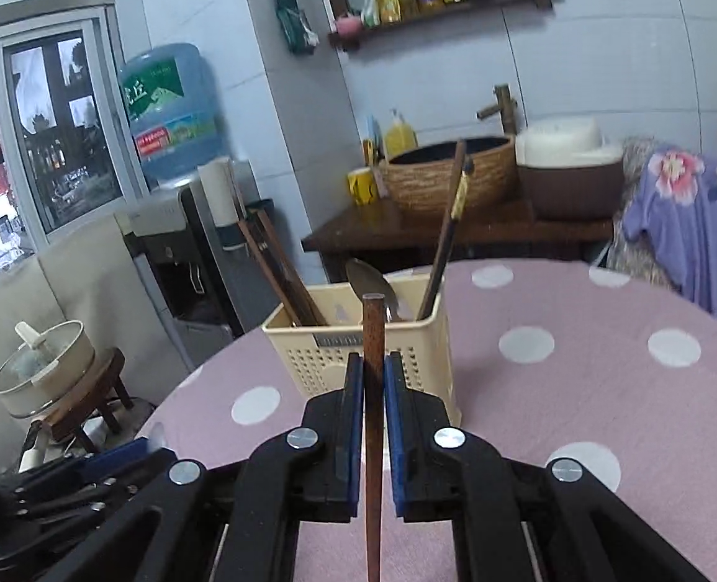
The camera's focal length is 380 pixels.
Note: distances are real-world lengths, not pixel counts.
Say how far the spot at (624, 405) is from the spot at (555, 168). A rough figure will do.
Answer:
49 centimeters
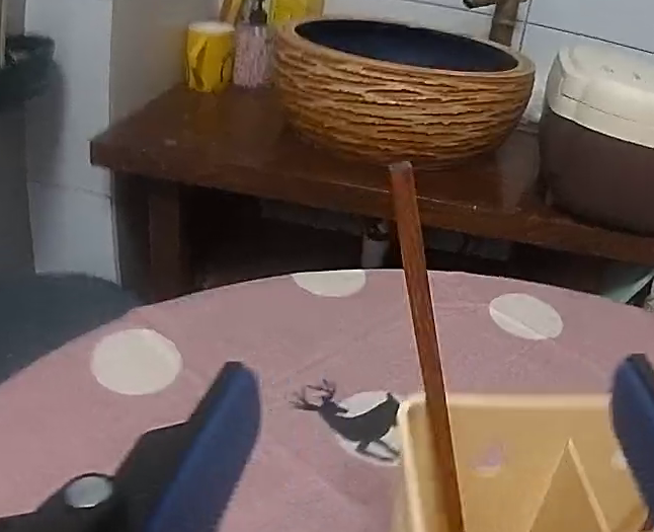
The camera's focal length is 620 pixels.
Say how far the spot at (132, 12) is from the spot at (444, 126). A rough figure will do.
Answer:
48 centimeters
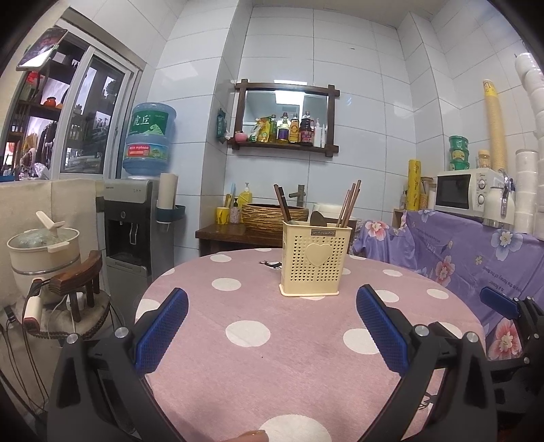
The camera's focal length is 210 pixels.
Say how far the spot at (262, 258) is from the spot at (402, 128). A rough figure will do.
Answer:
154 centimeters
